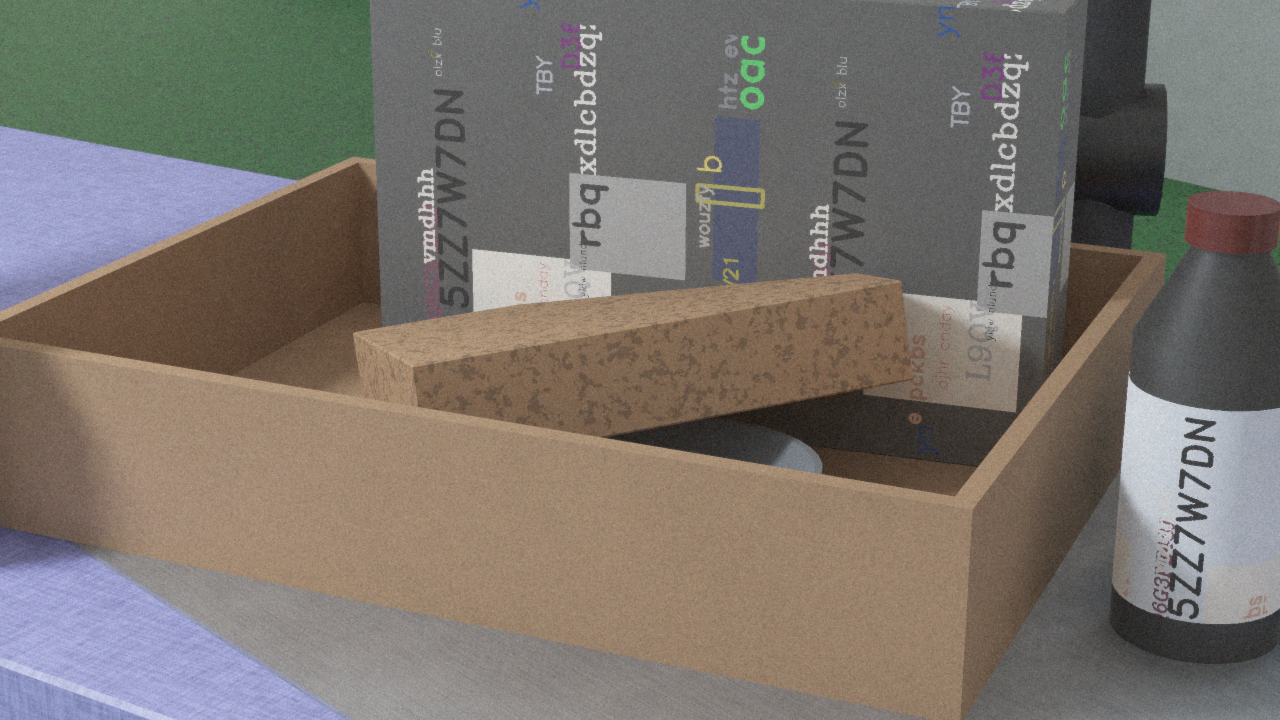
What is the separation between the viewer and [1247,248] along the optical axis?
0.718m

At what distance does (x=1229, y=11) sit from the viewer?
12.178 feet

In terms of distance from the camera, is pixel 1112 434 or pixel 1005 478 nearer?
pixel 1005 478

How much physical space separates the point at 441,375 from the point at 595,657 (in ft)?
0.405

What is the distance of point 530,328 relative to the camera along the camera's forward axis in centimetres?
86.4

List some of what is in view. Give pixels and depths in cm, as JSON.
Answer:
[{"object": "bottle", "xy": [1205, 446], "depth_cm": 72.7}]

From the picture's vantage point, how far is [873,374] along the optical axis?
85.7 cm

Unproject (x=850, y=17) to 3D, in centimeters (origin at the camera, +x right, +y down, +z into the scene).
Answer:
(8.2, -13.4, 86.5)

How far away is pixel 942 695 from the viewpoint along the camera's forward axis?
711 mm

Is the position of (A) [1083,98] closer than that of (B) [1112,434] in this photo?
No

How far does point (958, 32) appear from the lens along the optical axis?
85.4 centimetres

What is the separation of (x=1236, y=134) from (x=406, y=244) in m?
3.025

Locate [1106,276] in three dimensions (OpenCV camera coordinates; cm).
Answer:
(20.0, -3.6, 95.1)

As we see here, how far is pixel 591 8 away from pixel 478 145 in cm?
7.9

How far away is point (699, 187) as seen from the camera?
908 millimetres

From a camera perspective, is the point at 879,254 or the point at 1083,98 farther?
the point at 1083,98

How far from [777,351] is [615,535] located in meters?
0.134

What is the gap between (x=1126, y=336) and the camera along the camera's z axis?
2.909ft
